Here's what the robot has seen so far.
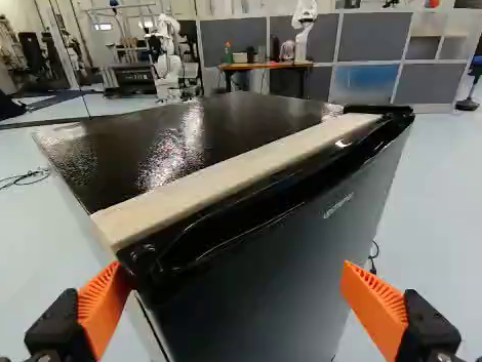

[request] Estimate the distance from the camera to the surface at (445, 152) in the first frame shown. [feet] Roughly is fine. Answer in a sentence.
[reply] The surface at (445, 152) in the first frame shown appears at a camera distance of 7 feet.
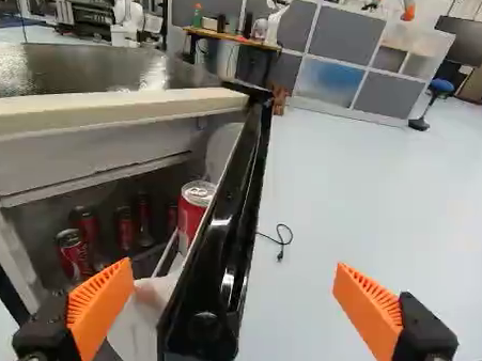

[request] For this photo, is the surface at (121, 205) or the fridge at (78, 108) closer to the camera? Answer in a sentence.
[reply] Between the surface at (121, 205) and the fridge at (78, 108), the one closer to the camera is the fridge at (78, 108).
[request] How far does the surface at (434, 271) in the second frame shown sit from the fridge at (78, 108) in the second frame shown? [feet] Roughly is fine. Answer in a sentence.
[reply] The segment joining the fridge at (78, 108) in the second frame shown and the surface at (434, 271) in the second frame shown has a length of 6 feet.
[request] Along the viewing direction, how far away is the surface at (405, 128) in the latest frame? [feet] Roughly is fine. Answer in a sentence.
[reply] Relative to the camera, the surface at (405, 128) in the latest frame sits at a depth of 13 feet.
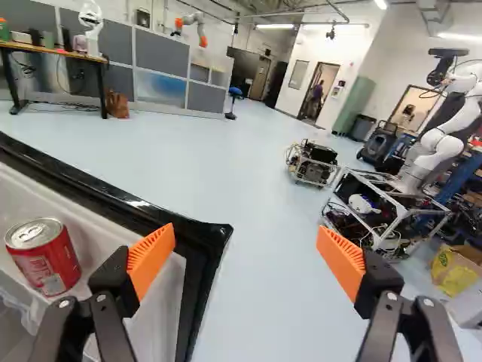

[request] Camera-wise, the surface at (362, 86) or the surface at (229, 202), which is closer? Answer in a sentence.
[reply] Of the surface at (362, 86) and the surface at (229, 202), the shallower in depth is the surface at (229, 202).
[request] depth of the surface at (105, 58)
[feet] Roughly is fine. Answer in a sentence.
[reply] The camera depth at the surface at (105, 58) is 8 feet.
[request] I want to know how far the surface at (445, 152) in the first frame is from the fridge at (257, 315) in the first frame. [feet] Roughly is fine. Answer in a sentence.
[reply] From the surface at (445, 152) in the first frame to the fridge at (257, 315) in the first frame it is 9 feet.
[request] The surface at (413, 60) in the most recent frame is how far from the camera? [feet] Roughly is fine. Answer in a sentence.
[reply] From the lens, the surface at (413, 60) in the most recent frame is about 16 feet away.
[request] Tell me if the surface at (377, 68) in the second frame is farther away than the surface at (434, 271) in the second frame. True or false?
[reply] true
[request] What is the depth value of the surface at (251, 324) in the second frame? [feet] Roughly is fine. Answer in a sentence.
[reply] The estimated depth of the surface at (251, 324) in the second frame from the camera is 3 feet.
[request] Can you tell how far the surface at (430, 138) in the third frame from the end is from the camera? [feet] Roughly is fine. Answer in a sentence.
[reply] The photo places the surface at (430, 138) in the third frame from the end at a depth of 9 feet.
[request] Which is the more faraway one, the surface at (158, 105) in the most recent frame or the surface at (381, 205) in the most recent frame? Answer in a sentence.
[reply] Of the surface at (158, 105) in the most recent frame and the surface at (381, 205) in the most recent frame, the more remote from the camera is the surface at (158, 105) in the most recent frame.
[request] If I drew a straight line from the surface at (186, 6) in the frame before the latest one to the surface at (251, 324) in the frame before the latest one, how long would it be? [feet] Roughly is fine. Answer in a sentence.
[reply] Measured in 3D, the distance from the surface at (186, 6) in the frame before the latest one to the surface at (251, 324) in the frame before the latest one is 11 feet.
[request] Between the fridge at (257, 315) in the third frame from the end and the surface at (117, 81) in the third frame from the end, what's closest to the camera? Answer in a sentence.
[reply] Of the fridge at (257, 315) in the third frame from the end and the surface at (117, 81) in the third frame from the end, the shallower in depth is the fridge at (257, 315) in the third frame from the end.
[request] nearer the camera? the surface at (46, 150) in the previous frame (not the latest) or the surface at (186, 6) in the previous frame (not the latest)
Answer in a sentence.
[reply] Checking the surface at (46, 150) in the previous frame (not the latest) against the surface at (186, 6) in the previous frame (not the latest), the one with less depth is the surface at (46, 150) in the previous frame (not the latest).
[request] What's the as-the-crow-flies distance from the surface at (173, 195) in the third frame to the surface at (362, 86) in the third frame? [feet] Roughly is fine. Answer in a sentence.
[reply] A string stretched from the surface at (173, 195) in the third frame to the surface at (362, 86) in the third frame would measure 22 feet.
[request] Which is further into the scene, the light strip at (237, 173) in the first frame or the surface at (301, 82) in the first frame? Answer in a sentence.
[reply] Seen from the camera, of the light strip at (237, 173) in the first frame and the surface at (301, 82) in the first frame the further one is the surface at (301, 82) in the first frame.
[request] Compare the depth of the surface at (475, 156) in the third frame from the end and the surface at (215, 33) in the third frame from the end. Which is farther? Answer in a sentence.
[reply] Of the surface at (475, 156) in the third frame from the end and the surface at (215, 33) in the third frame from the end, the camera is farther from the surface at (215, 33) in the third frame from the end.
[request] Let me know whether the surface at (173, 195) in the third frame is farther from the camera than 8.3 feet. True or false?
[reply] false
